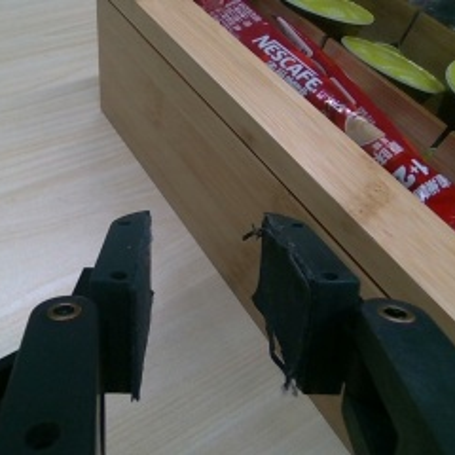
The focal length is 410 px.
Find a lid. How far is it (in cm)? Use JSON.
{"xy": [378, 54], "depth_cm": 19.1}
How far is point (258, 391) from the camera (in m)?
0.168
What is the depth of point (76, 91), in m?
0.266
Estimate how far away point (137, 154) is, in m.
0.232
